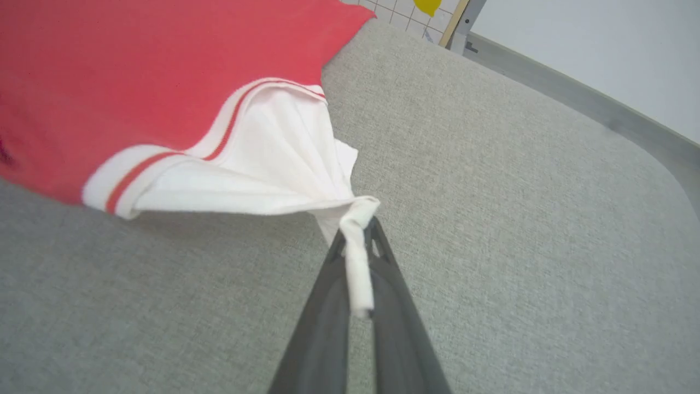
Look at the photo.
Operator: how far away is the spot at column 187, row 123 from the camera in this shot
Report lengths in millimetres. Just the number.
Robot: 164
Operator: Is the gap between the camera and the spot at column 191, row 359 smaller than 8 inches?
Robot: yep
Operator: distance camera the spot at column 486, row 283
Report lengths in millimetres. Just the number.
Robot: 167
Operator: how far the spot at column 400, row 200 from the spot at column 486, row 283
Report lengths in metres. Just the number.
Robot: 0.073
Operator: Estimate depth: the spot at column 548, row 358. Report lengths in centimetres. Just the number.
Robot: 15.5
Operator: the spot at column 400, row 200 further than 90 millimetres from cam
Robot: yep
